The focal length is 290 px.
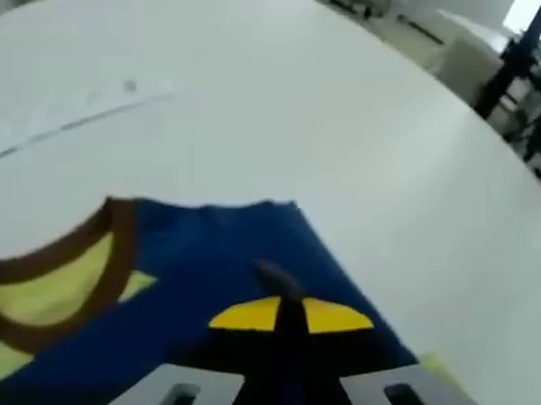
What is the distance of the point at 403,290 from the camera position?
184mm

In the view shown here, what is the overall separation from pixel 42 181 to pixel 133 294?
12.5 centimetres

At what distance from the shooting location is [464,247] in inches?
8.53

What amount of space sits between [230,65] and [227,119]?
10.3cm

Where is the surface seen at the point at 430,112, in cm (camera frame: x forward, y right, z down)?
(34.7, 22.6, -12.4)

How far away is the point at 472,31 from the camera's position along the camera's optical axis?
123.4 cm

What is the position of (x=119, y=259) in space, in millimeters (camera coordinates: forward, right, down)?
(155, -91, 36)

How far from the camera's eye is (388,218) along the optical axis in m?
0.221

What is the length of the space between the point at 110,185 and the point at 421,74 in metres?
0.501

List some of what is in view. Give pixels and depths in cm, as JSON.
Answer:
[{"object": "thin white strip", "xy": [46, 122], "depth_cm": 20.8}, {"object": "garment", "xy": [168, 308], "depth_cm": 14.7}, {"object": "white table", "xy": [249, 92], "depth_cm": 28.3}]

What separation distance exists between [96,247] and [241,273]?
93mm

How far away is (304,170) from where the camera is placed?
0.233 m

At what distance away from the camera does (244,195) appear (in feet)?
0.681

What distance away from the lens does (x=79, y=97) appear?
23.4 cm

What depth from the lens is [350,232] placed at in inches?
8.10

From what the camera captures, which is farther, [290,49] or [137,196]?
[290,49]

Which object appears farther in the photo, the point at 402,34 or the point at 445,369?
the point at 402,34

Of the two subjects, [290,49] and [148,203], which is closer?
[148,203]
